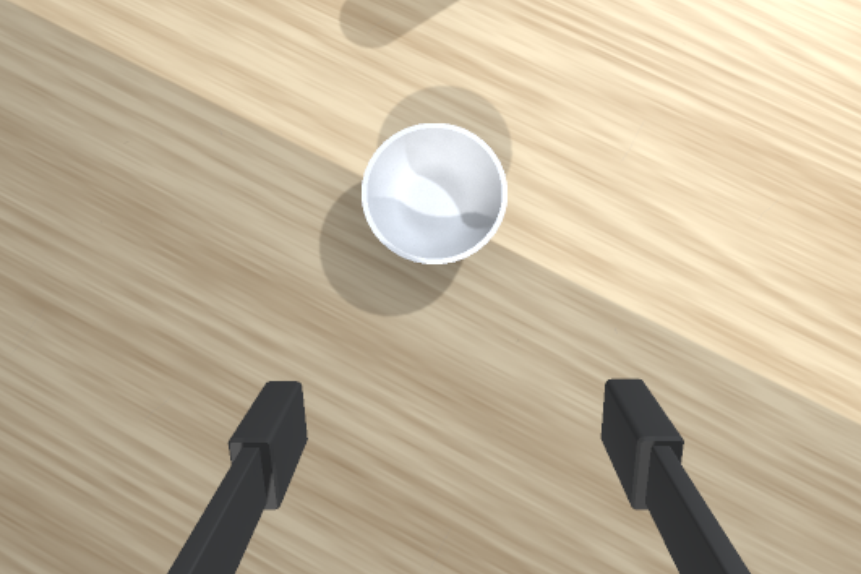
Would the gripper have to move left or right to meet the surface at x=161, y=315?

Left.

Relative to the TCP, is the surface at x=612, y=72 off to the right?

Yes.

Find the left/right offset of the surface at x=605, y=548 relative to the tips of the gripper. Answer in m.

Right: 0.085m.

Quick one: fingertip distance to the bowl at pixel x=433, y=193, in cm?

21.6cm.

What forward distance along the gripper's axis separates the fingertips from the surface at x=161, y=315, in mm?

184mm.

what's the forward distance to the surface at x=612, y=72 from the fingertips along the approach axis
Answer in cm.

25.6cm.

